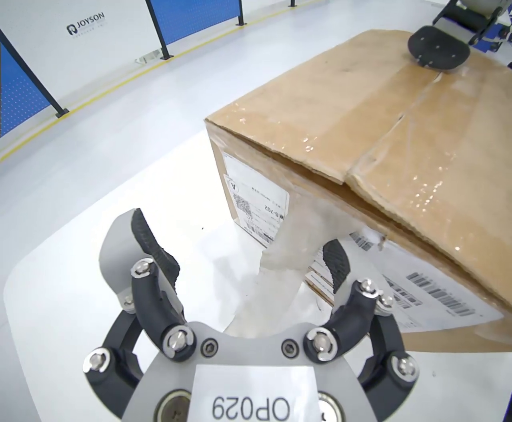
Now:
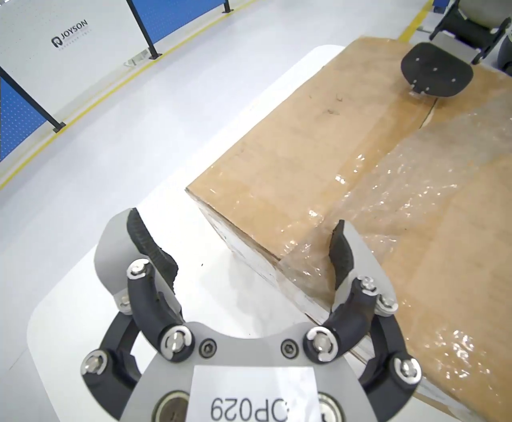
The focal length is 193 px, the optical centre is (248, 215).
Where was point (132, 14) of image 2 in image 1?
[149, 14]
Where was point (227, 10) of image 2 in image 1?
[241, 23]
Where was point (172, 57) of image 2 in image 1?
[184, 59]
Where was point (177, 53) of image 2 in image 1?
[189, 56]
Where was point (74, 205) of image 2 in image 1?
[67, 189]
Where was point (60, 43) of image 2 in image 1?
[75, 31]
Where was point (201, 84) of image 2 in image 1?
[209, 86]
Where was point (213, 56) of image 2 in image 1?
[224, 63]
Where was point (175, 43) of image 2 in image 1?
[187, 47]
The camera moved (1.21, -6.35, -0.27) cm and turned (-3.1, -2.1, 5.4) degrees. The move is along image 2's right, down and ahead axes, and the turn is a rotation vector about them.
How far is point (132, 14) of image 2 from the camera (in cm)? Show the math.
In image 1: (149, 14)
Lens distortion: too large to triangulate
Depth by eye ≈ 188.3 cm
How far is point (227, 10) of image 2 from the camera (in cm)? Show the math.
In image 1: (241, 23)
Lens distortion: too large to triangulate
Depth by eye ≈ 260.5 cm
